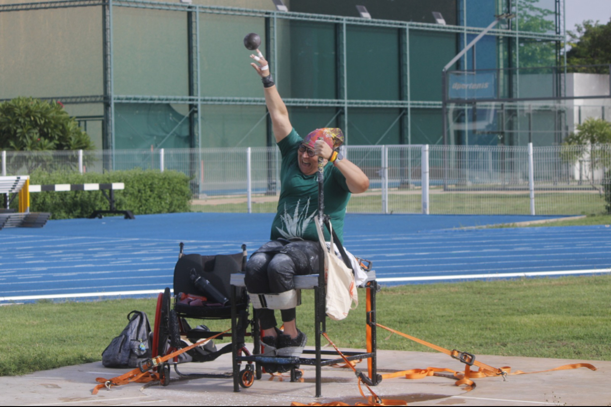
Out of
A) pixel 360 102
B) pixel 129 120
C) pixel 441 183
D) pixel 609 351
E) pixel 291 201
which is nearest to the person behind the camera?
pixel 291 201

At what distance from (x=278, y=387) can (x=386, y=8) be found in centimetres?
4042

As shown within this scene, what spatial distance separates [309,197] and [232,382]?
4.47 feet

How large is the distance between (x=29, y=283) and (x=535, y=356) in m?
7.54

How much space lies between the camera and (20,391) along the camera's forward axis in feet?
18.1

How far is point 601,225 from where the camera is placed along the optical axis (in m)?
19.2

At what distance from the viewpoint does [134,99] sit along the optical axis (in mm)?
35219

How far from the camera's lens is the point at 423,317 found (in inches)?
345

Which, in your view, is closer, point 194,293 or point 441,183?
point 194,293

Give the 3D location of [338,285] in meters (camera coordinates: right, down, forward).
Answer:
(0.20, 0.48, 5.26)

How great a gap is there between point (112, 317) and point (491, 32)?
1487 inches

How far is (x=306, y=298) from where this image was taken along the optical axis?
34.0 ft

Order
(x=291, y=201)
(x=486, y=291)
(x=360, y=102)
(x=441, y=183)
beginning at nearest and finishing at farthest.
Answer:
(x=291, y=201)
(x=486, y=291)
(x=441, y=183)
(x=360, y=102)

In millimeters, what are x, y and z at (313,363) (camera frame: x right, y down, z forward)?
(47, 948, 5254)

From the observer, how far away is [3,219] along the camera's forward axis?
21.9 m

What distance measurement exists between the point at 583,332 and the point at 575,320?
64 cm

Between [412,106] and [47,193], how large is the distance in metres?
22.7

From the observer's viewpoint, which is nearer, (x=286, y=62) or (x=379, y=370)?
(x=379, y=370)

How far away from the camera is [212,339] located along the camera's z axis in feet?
19.7

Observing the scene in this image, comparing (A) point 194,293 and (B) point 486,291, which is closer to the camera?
(A) point 194,293

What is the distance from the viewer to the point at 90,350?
7.26 meters

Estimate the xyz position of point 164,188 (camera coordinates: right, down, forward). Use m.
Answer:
(-4.34, -0.47, 27.41)

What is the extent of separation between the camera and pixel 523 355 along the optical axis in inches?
271
